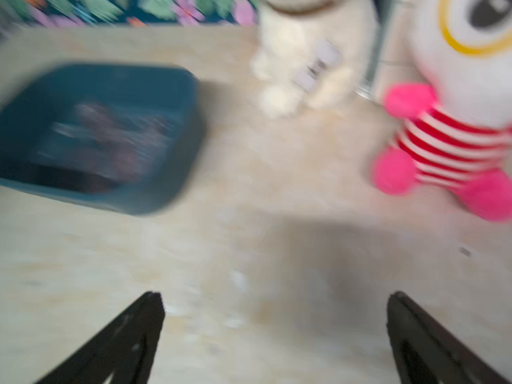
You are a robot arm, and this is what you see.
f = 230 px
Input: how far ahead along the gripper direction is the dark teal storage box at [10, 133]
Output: That'd be 9.2 inches.
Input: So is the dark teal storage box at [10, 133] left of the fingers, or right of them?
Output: Left, judging by the image.
